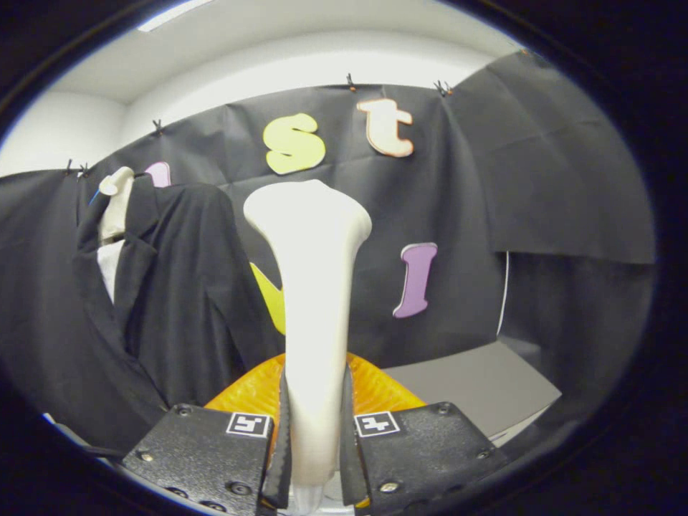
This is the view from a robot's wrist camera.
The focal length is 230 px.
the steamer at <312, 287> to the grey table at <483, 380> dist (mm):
477
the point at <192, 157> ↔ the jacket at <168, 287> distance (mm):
715
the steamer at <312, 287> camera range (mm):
116
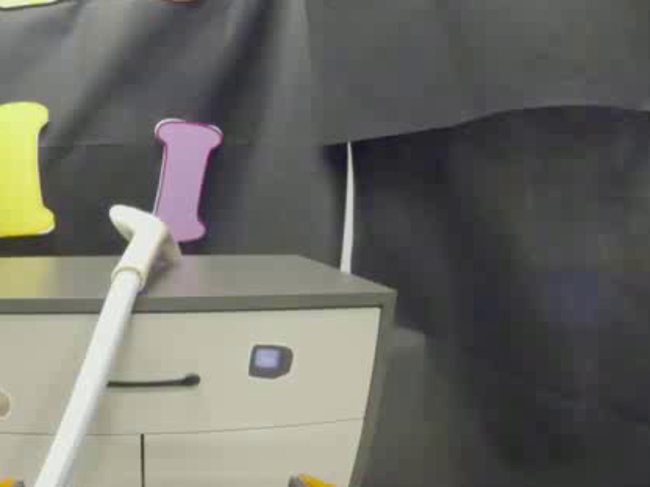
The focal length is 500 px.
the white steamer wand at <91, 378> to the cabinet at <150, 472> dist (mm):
180
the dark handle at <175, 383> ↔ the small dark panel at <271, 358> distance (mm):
100
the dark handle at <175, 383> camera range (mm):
456
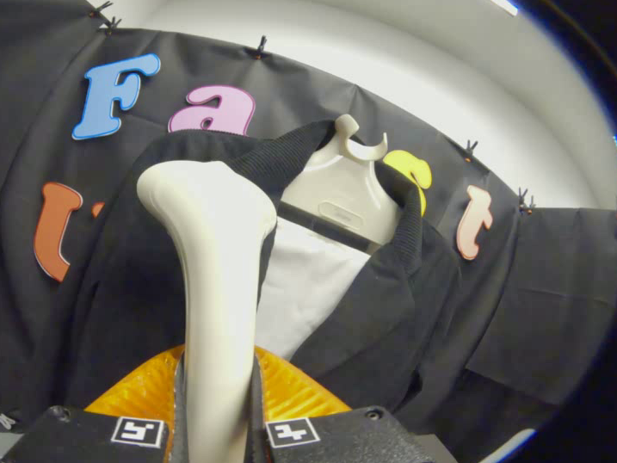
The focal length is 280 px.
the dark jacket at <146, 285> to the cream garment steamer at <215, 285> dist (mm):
119
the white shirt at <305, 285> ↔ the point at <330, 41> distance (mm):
1059
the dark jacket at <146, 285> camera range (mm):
187
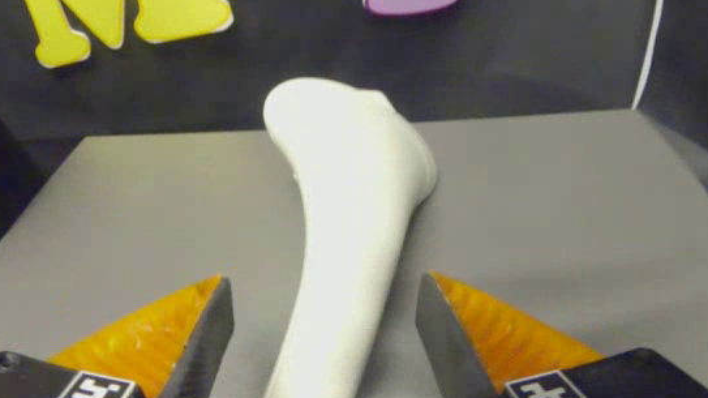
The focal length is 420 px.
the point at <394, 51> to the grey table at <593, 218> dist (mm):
495
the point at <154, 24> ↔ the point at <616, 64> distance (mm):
793
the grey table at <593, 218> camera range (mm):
205
